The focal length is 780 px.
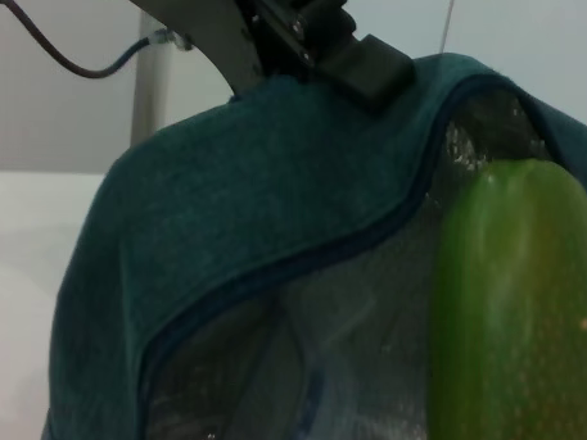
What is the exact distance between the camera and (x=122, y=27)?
1.167 metres

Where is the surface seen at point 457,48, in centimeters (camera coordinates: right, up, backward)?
(12.2, 12.7, -56.9)

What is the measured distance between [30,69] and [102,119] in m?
0.127

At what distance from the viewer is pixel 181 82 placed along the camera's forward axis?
1.057 metres

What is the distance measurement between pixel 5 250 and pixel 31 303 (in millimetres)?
84

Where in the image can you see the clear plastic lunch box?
(293, 427)

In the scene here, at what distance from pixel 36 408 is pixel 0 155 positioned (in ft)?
2.972

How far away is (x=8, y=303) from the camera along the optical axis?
55.2 cm

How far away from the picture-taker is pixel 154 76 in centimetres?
114.6

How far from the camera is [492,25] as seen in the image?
0.536m

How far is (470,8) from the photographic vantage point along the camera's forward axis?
1.818 feet

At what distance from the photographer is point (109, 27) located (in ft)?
3.828

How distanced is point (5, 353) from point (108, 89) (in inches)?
31.02

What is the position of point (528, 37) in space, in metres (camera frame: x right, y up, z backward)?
(0.156, 0.121, -0.509)

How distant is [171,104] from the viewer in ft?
3.594
